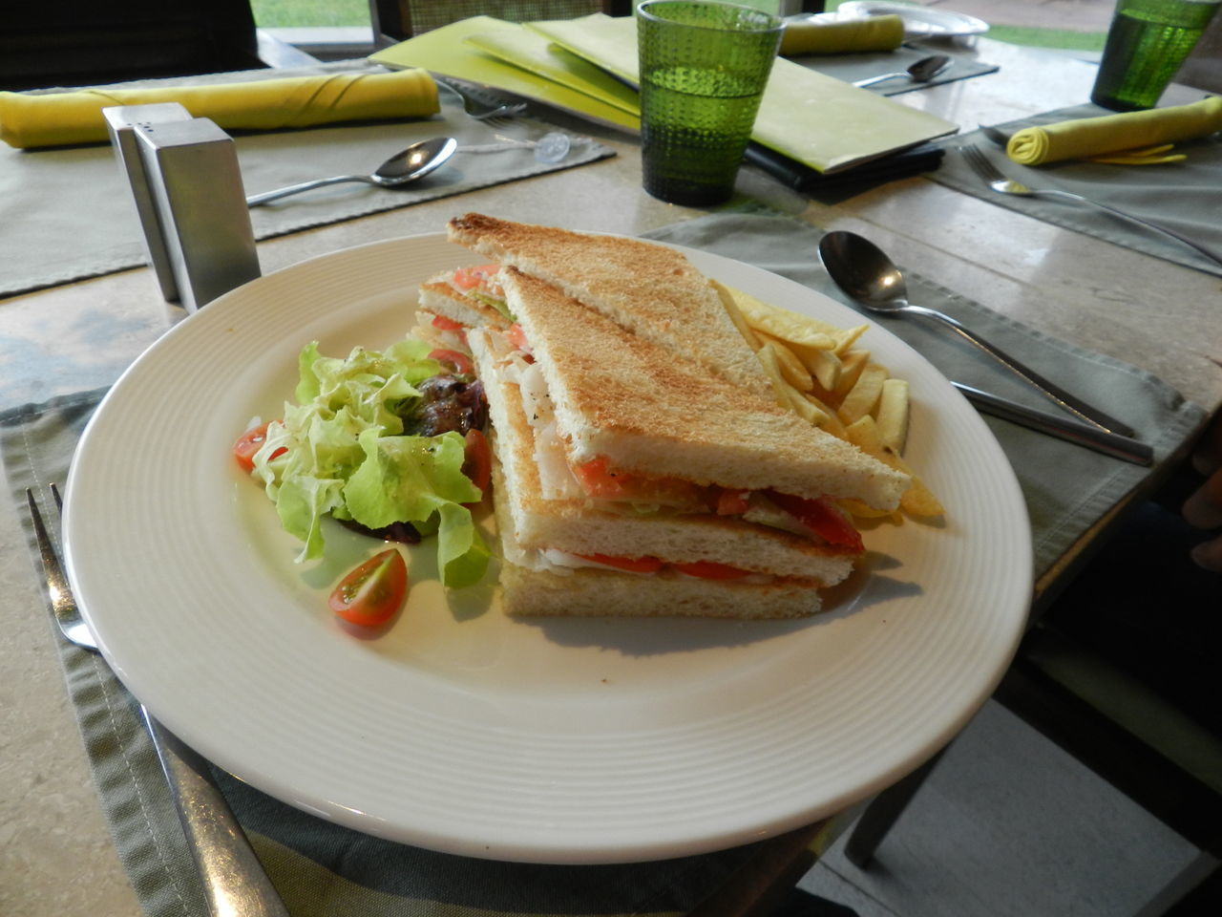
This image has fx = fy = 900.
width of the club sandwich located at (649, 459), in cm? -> 10.2 cm
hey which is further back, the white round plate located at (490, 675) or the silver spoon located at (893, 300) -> the silver spoon
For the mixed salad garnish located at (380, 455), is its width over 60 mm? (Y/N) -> Y
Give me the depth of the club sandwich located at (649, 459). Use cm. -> 25.9 cm
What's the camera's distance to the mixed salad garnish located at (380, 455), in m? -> 0.276 m
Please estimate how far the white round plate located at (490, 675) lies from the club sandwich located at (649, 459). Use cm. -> 7.4 cm
